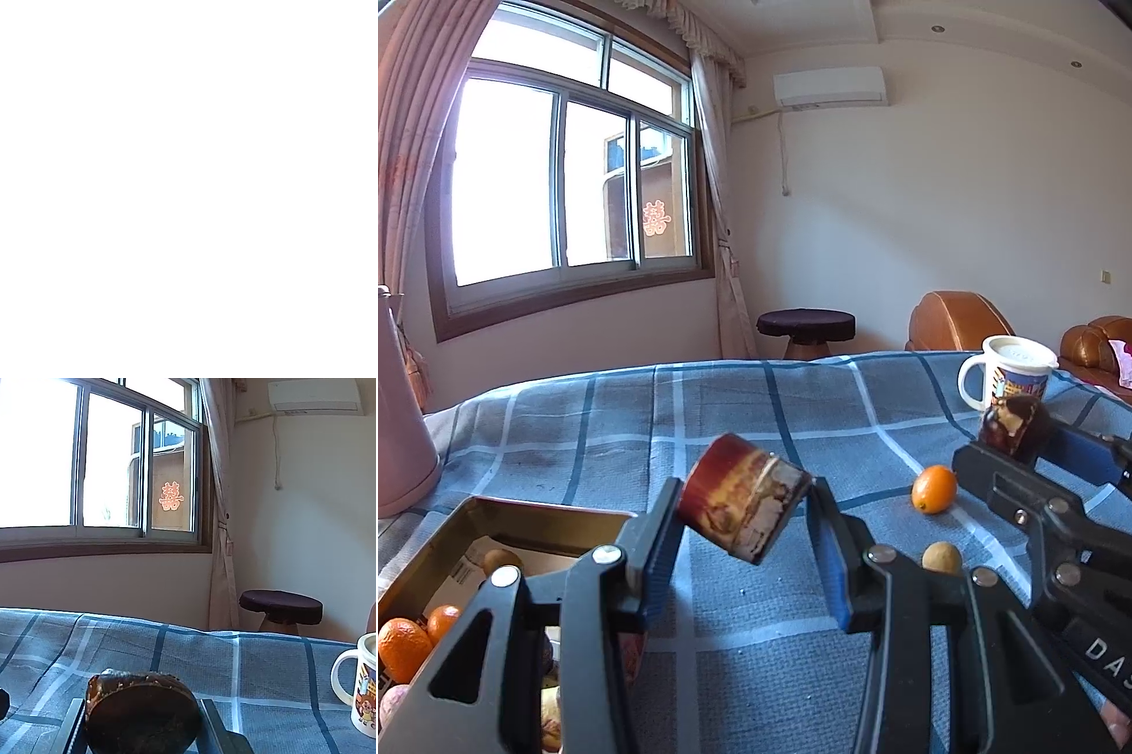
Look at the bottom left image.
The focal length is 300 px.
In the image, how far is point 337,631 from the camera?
7.164ft

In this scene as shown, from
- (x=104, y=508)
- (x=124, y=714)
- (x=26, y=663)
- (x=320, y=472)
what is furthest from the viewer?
(x=320, y=472)

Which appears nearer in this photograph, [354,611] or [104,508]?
[104,508]

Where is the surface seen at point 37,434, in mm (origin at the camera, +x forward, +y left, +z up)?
(1304, 716, 712)

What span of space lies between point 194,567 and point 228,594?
366mm

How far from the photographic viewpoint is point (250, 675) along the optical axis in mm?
356

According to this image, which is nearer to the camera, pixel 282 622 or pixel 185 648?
pixel 185 648

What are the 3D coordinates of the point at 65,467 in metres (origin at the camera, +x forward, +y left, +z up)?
(1.470, 0.625, 0.553)

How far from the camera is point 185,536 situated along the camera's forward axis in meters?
2.297

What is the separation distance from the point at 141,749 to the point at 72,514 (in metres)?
1.569

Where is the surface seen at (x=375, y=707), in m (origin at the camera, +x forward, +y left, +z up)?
(0.252, -0.209, -0.135)

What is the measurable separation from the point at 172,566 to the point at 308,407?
1777 mm

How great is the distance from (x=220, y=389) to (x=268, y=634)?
2.446 m

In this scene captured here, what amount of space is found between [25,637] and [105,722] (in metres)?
0.375

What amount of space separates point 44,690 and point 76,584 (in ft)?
4.041

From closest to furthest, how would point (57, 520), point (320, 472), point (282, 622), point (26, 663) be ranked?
point (26, 663)
point (57, 520)
point (282, 622)
point (320, 472)

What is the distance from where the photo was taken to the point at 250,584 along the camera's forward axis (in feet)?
8.560

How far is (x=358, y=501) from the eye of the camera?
6.793 feet

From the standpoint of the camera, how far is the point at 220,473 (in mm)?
2330

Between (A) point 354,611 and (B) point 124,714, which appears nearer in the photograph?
(B) point 124,714

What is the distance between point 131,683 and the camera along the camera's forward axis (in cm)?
9.2

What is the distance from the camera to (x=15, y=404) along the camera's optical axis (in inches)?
46.16

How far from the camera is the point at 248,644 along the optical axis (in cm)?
39.0
